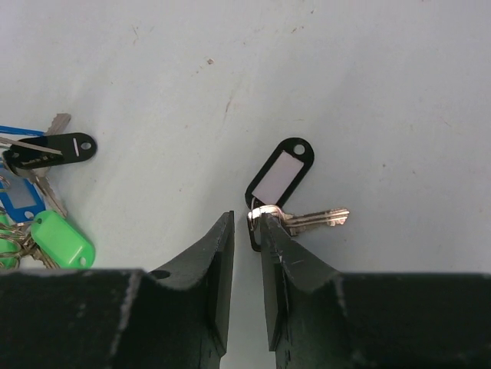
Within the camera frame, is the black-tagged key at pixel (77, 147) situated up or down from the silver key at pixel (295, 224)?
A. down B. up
B.
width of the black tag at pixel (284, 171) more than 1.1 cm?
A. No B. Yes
B.
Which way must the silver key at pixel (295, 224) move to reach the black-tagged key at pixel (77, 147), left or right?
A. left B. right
A.
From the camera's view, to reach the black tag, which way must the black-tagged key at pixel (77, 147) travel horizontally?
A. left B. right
B.
